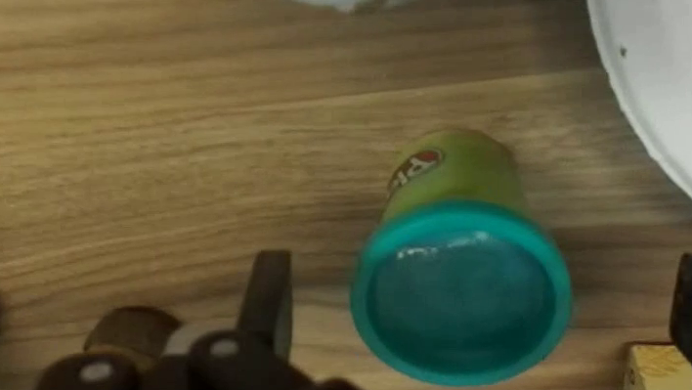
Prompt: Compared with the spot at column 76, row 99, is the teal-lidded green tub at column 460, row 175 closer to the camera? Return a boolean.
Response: true

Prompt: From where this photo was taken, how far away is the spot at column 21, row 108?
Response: about 214mm

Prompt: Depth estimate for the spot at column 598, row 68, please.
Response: about 190mm

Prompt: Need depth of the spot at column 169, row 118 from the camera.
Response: about 211mm

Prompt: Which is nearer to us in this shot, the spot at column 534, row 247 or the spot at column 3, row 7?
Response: the spot at column 534, row 247

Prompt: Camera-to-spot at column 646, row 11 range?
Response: about 162mm

